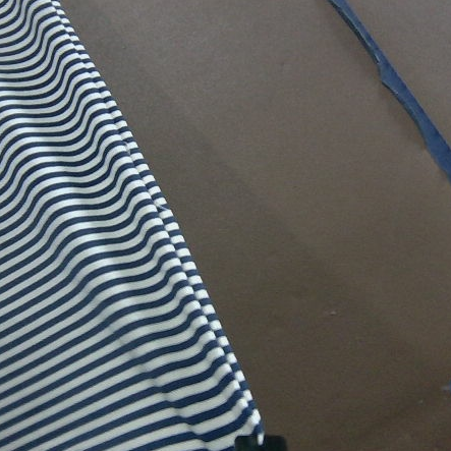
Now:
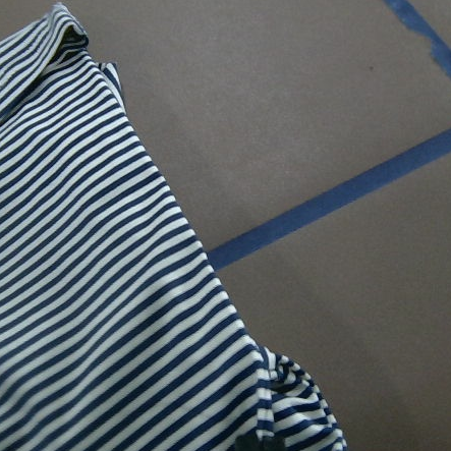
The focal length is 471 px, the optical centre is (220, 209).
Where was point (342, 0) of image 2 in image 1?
out of view
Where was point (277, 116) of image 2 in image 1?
out of view
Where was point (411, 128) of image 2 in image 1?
out of view
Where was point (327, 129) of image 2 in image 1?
out of view
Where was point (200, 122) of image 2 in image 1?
out of view
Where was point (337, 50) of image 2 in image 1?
out of view
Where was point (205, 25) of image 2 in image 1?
out of view
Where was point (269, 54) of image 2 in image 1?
out of view
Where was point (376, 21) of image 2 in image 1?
out of view
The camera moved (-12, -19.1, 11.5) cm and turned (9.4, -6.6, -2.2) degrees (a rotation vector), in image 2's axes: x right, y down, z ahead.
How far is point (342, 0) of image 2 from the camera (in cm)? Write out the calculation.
Match in image 1: out of view, so can't triangulate
Depth by eye ~ 25.9 cm
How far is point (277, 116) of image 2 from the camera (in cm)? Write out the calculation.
Match in image 1: out of view, so can't triangulate
Depth by eye ~ 23.8 cm
